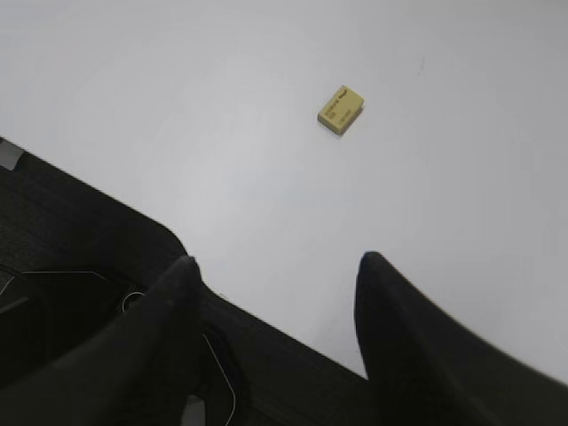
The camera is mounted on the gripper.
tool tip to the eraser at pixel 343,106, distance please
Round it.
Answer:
I'd put it at 0.23 meters.
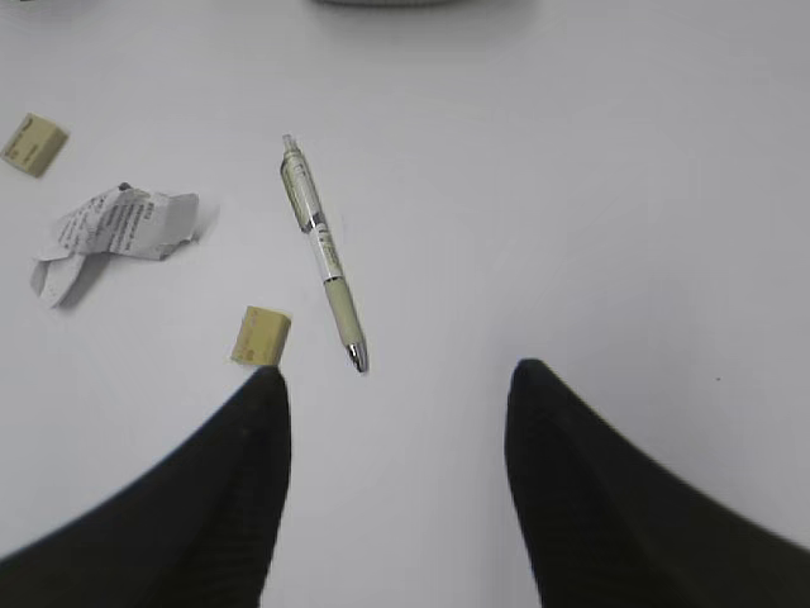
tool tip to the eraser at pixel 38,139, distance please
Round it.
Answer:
I'd put it at 0.34 meters.
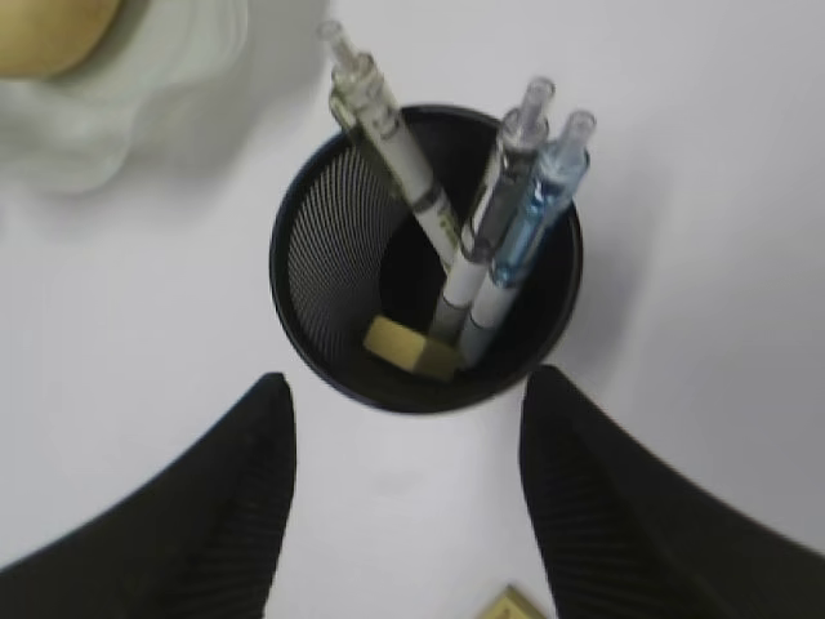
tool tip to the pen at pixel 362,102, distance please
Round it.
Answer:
I'd put it at 0.08 meters.
